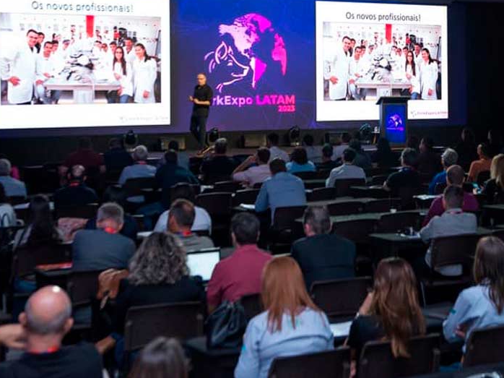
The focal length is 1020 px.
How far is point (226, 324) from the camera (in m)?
4.719
